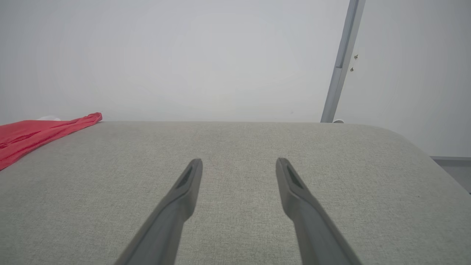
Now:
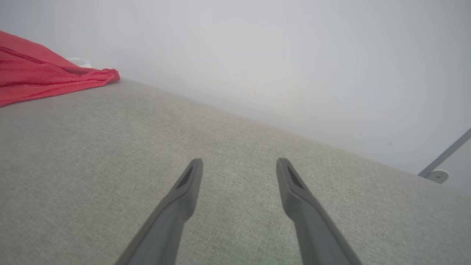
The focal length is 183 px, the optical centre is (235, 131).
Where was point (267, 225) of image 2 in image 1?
[210, 157]
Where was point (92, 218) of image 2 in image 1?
[108, 182]
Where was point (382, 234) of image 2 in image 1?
[274, 144]
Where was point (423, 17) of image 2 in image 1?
[272, 30]
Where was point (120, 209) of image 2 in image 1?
[124, 175]
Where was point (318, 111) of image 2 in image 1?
[242, 103]
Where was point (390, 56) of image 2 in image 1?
[267, 56]
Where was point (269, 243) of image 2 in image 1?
[212, 162]
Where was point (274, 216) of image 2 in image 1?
[213, 153]
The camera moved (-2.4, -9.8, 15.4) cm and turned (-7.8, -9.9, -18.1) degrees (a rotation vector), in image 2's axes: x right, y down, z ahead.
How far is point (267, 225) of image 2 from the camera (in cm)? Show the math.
Same point in image 1: (210, 157)
Lens distortion: small
Corrected for the turn = (210, 157) rotated by (7.8, 9.9, 18.1) degrees = (239, 128)
Parallax in y = 128 - 225 = -97 px
Pixels from centre = 128 - 131 = -3 px
Depth = (focal length * move down - pixels from centre * move ahead) / parallax = (183 * (-9.8) - (-3) * 15.4) / (-97) = (-1793.4 - (-46.2)) / (-97) = -1747.2 / (-97) = 18.0 cm
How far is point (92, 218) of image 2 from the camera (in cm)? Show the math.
Same point in image 1: (108, 182)
Lens distortion: small
Corrected for the turn = (108, 182) rotated by (7.8, 9.9, 18.1) degrees = (147, 120)
Parallax in y = 120 - 218 = -98 px
Pixels from centre = 120 - 131 = -11 px
Depth = (focal length * move down - pixels from centre * move ahead) / parallax = (183 * (-9.8) - (-11) * 15.4) / (-98) = (-1793.4 - (-169.4)) / (-98) = -1624 / (-98) = 16.6 cm
